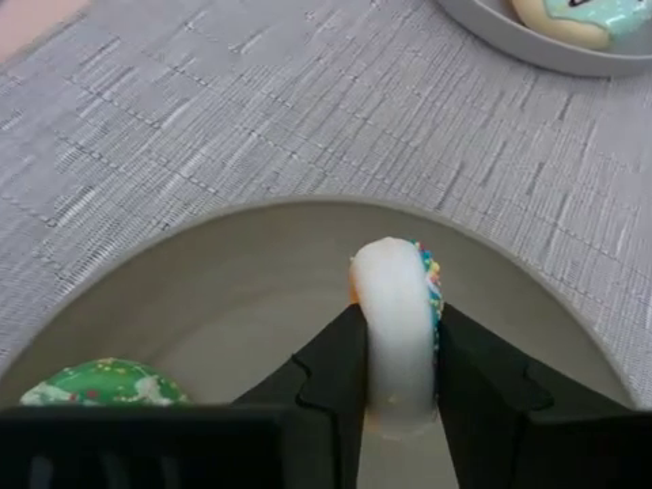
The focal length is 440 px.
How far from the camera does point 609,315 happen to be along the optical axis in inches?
6.77

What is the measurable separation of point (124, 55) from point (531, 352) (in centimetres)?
21.0

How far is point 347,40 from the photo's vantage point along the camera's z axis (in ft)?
0.729

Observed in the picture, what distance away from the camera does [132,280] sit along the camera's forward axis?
5.48 inches

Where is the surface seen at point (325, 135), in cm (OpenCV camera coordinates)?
(0.0, -4.8, 19.6)

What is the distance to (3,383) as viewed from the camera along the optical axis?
0.388 ft

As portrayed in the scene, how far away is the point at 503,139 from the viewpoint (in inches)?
8.11

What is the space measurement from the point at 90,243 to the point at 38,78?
0.082m

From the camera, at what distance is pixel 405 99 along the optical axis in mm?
210

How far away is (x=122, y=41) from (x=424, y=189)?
0.151m

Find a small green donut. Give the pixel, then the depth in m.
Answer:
(106, 383), 0.122 m

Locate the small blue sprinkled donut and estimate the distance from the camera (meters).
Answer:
(394, 319), 0.089 meters

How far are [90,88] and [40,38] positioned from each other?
0.036 m

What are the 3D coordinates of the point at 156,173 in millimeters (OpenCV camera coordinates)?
(-66, -28, 179)

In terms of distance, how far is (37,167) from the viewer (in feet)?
0.572

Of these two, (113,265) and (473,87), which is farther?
(473,87)

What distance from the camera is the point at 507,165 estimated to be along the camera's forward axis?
0.656ft

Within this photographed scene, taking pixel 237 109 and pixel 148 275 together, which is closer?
pixel 148 275

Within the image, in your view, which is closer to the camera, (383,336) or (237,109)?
(383,336)
